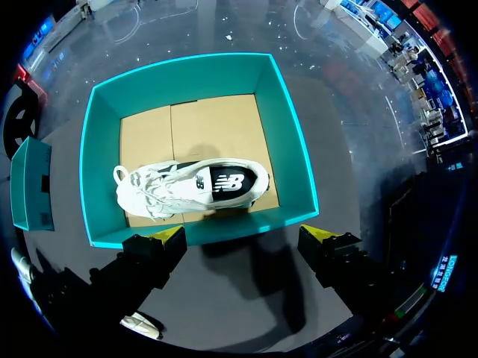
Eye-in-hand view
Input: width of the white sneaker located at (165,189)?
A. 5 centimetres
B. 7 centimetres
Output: B
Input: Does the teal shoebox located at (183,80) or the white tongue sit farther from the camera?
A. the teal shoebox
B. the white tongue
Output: A
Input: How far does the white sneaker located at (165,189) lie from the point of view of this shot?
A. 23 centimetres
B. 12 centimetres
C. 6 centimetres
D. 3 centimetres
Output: A
